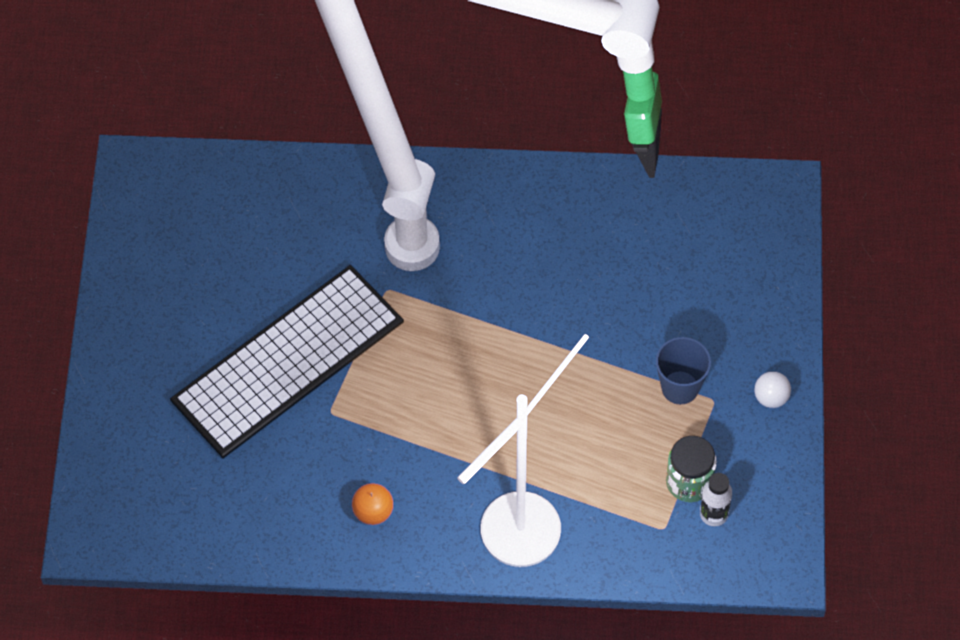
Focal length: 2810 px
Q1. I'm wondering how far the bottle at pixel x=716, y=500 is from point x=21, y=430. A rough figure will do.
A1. around 5 ft

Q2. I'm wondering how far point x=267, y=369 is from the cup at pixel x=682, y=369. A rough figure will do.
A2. around 2 ft

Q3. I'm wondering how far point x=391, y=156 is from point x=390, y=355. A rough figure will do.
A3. around 1 ft

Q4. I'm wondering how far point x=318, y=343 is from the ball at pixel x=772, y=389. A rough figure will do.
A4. around 2 ft

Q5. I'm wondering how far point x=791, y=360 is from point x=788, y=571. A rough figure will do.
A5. around 1 ft

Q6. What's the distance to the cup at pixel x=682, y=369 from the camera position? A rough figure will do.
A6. around 14 ft

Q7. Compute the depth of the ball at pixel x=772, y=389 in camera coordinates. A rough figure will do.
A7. around 14 ft

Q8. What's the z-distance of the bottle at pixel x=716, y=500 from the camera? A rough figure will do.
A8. around 14 ft

